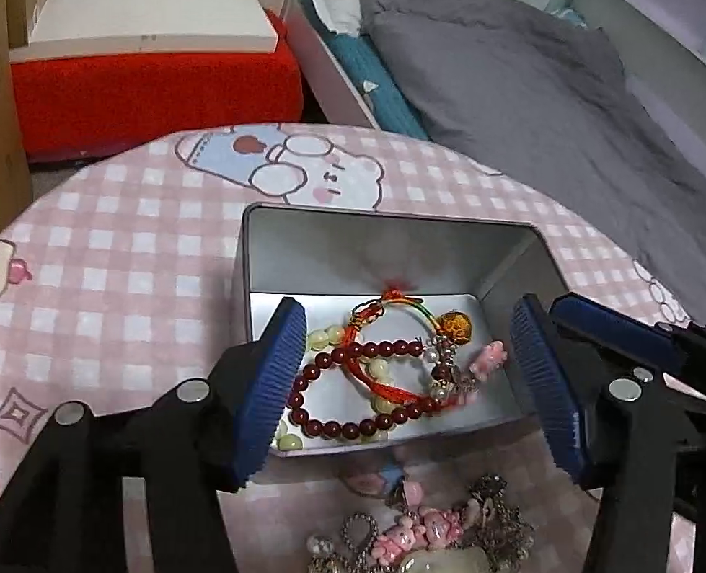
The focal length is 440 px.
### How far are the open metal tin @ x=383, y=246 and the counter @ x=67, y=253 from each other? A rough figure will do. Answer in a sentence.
The 3D distance between the open metal tin @ x=383, y=246 and the counter @ x=67, y=253 comes to 157 millimeters.

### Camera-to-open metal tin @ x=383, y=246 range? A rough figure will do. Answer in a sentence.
From the viewpoint of this photo, the open metal tin @ x=383, y=246 is 197 millimeters away.

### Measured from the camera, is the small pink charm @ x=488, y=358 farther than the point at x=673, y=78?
no

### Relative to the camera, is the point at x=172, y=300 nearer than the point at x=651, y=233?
yes

